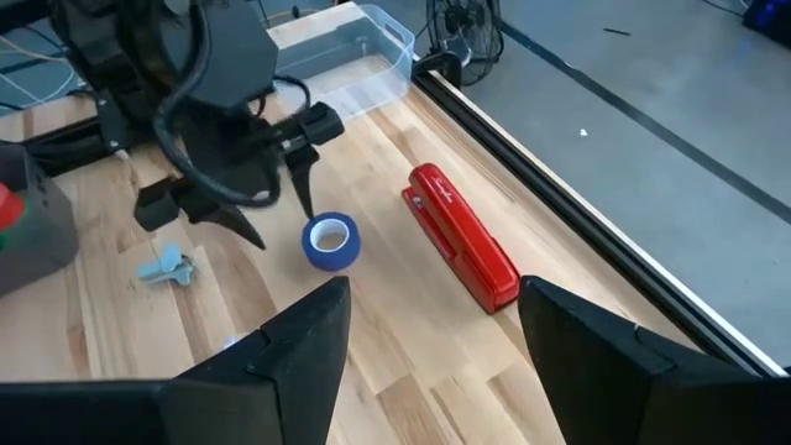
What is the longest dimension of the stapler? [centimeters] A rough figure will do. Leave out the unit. 17
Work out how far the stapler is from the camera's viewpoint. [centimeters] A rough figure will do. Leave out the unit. 39
